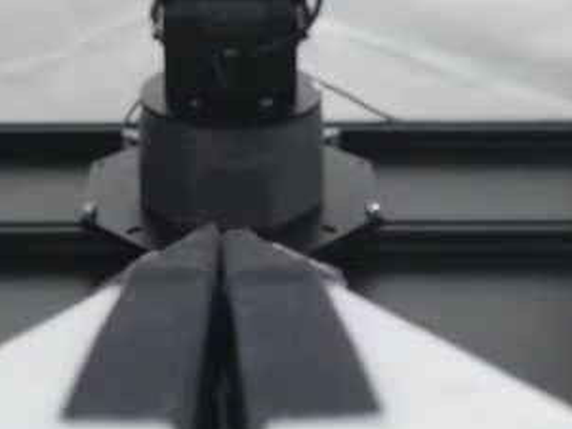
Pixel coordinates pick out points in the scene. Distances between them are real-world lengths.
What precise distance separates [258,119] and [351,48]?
30.3cm

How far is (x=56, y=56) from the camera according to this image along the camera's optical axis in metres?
0.984

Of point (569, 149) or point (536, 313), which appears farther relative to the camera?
point (569, 149)

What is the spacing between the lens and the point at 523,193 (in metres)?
0.870

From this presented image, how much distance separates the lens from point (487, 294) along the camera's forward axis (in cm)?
74.5

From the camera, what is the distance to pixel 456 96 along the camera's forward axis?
1.010 metres

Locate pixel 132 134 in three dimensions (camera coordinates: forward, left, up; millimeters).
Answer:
(917, 116, 61)

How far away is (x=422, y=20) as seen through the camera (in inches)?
38.85

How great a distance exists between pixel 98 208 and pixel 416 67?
34.6cm

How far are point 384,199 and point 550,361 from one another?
8.37 inches

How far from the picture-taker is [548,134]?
0.933 m

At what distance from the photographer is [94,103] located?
3.312 ft

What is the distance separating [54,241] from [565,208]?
0.349 metres

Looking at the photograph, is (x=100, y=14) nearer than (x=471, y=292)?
No

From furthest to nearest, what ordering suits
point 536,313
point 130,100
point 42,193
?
1. point 130,100
2. point 42,193
3. point 536,313

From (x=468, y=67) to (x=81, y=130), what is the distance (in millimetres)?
318

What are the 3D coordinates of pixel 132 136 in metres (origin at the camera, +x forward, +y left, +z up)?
(0.917, 0.116, 0.059)

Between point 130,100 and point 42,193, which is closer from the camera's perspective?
point 42,193

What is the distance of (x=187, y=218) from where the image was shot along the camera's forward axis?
2.440 ft

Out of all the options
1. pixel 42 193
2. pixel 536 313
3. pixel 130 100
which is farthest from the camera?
pixel 130 100

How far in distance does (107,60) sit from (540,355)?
46.8 centimetres

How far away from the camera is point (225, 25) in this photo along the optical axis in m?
0.673

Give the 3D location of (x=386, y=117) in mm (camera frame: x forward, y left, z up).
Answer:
(989, -81, 79)
